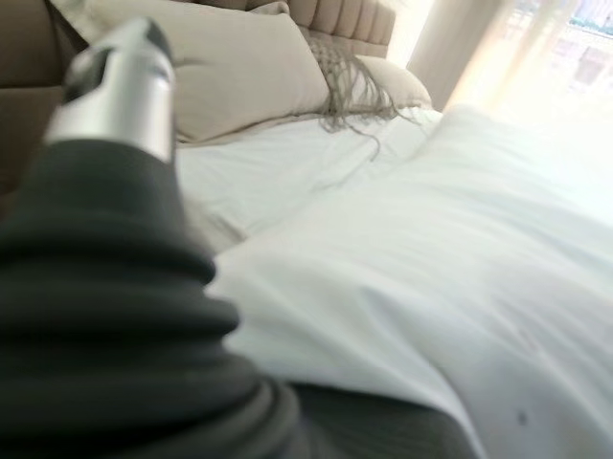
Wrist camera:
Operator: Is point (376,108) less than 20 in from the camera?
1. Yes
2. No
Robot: 2.
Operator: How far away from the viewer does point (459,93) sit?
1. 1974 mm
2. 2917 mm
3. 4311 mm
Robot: 2.
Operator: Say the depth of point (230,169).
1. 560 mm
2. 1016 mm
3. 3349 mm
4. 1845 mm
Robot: 1.
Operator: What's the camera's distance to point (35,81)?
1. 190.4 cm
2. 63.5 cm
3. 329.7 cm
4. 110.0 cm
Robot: 2.
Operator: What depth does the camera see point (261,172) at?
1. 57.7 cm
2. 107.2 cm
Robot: 1.
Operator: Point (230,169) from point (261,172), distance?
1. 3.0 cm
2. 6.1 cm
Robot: 2.
